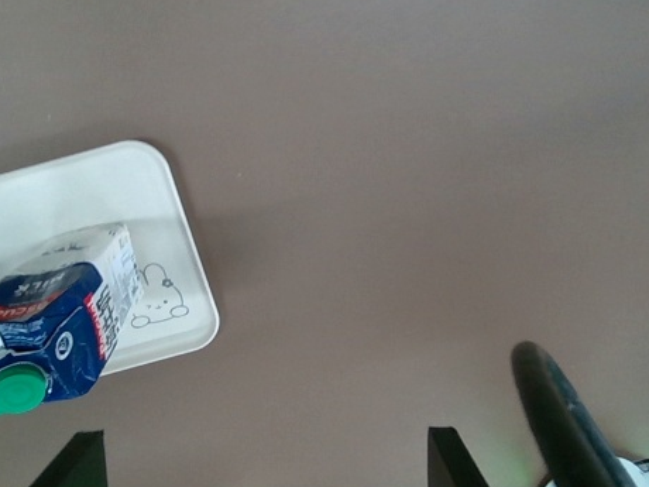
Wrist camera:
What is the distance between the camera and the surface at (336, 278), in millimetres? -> 558
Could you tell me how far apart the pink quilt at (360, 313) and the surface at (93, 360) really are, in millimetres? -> not in the image
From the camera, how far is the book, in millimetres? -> book not found
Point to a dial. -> dial not visible
